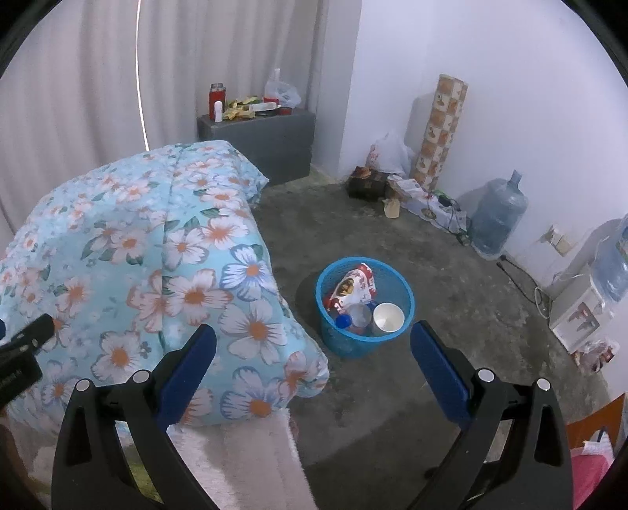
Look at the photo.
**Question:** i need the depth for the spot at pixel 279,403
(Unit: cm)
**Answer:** Somewhere near 20.6 cm.

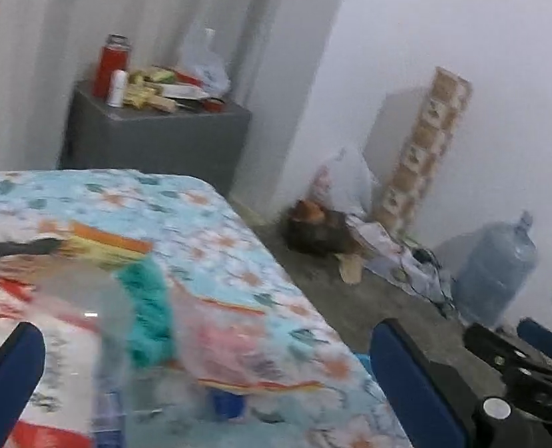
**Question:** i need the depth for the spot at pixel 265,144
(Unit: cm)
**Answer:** Somewhere near 161.4 cm.

